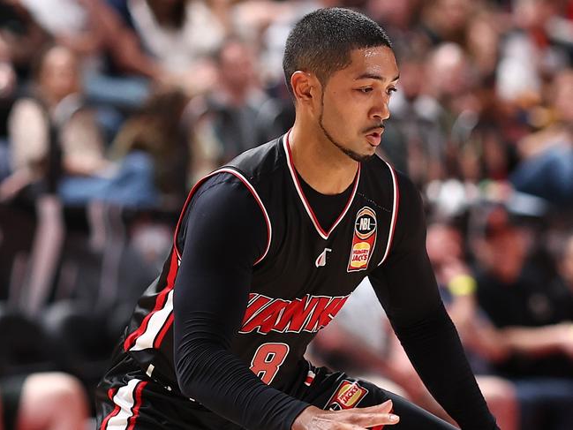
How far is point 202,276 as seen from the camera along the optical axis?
14.7ft

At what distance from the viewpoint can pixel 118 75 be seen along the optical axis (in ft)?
46.6

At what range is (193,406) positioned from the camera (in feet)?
17.2

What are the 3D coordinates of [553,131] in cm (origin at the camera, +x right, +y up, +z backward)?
(205, 64, -1524)

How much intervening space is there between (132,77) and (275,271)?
9.38m

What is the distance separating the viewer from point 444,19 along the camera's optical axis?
16.9m

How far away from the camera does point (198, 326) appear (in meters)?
4.42

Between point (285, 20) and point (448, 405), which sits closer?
point (448, 405)

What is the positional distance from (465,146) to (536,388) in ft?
10.7

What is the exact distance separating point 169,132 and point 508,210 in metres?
2.86

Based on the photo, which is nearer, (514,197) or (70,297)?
(70,297)

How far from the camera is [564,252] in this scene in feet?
42.5

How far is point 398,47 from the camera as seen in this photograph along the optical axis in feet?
50.3

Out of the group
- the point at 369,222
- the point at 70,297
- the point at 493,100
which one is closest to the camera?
the point at 369,222

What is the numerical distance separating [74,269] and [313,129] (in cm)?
554

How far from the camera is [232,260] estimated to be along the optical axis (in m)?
4.54

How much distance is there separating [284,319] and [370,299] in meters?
5.02

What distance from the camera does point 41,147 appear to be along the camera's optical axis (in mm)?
10383

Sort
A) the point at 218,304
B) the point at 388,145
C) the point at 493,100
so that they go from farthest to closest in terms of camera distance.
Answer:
the point at 493,100 > the point at 388,145 > the point at 218,304

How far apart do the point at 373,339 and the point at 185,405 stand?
16.6 feet

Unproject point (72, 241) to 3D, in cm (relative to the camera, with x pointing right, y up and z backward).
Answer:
(-113, -14, -1045)

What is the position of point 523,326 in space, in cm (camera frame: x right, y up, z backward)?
(143, -67, -1198)

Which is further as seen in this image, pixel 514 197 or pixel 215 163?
pixel 514 197
